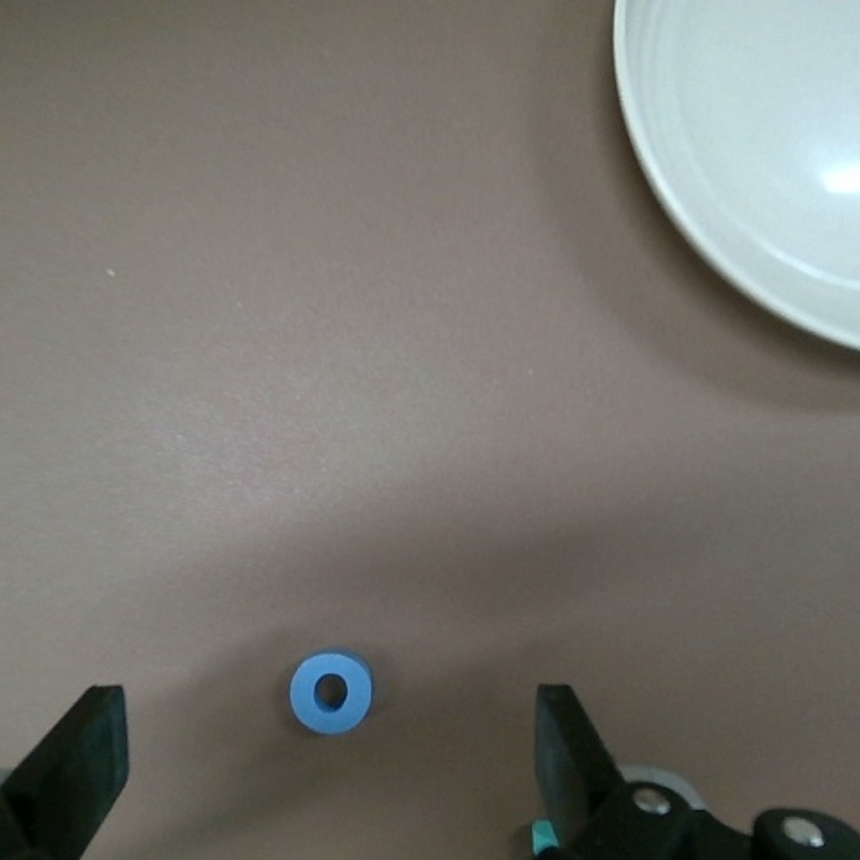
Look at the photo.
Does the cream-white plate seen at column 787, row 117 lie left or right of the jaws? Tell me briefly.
Right, I think.

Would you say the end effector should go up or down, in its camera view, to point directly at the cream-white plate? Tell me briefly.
Up from the camera's view.

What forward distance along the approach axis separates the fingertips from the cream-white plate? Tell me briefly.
The cream-white plate is 84 millimeters ahead.

